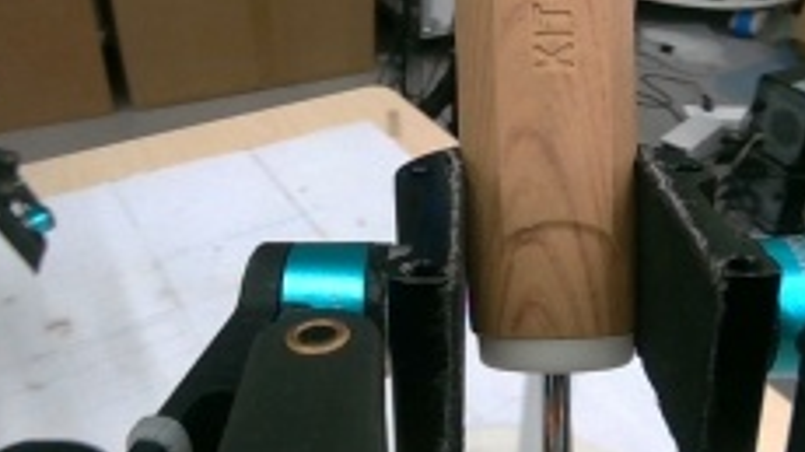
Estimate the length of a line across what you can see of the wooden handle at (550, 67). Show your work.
Physical size ~ 2.2 cm
Edges: (460, 69), (632, 66)
Size in the image = sqrt((632 - 460)**2 + (69 - 66)**2) = 172 px
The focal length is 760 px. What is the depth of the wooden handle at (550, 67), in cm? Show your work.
Depth = focal length * physical size / size in the image = 760 * 2.2 / 172 = 9.7 cm
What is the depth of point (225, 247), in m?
0.628
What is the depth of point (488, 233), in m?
0.097
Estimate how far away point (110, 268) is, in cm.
59.7
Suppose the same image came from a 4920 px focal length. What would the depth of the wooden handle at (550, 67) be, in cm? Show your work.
Depth = focal length * physical size / size in the image = 4920 * 2.2 / 172 = 62.9 cm
